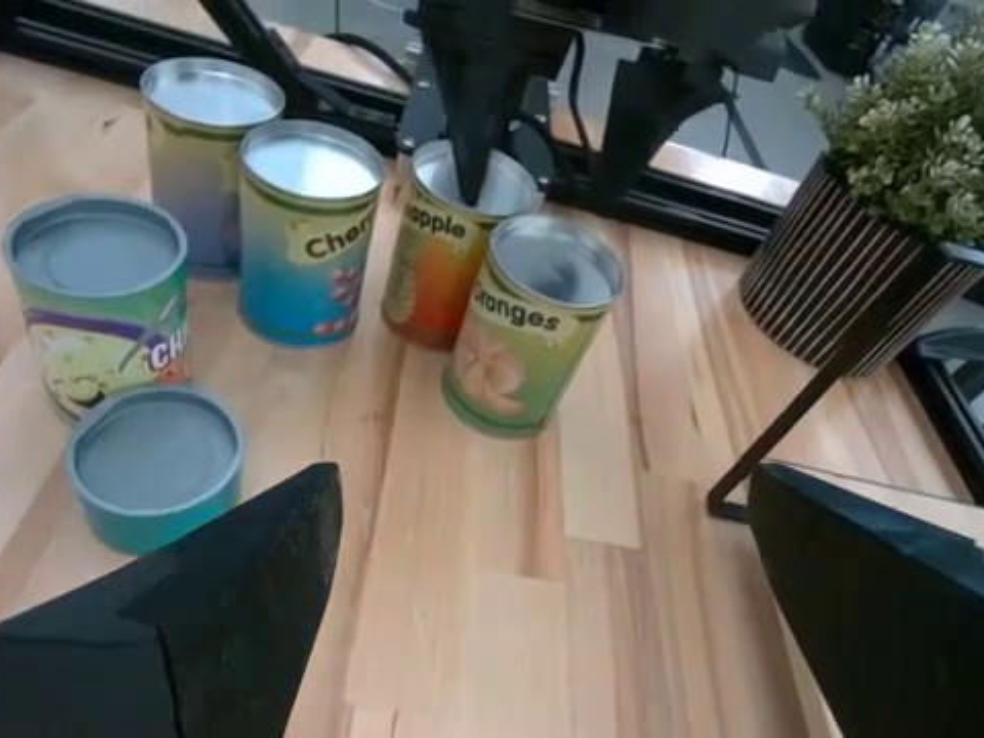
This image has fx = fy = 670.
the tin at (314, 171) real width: 6.2 cm.
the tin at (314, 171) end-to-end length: 11.6 cm.
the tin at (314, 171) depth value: 31.6 cm.
